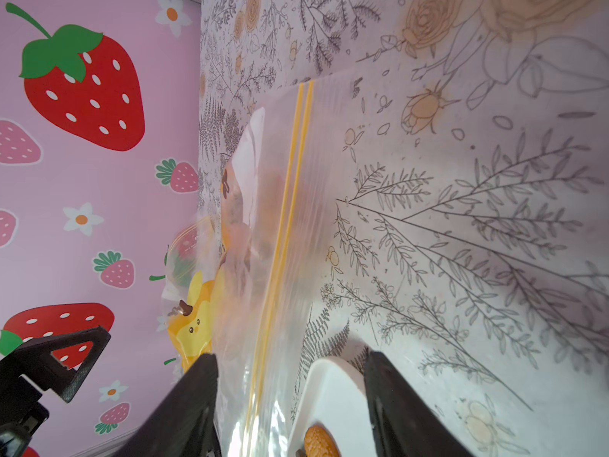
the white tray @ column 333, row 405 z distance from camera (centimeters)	18.7
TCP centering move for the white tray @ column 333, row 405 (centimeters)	right: 3.1, then down: 10.6
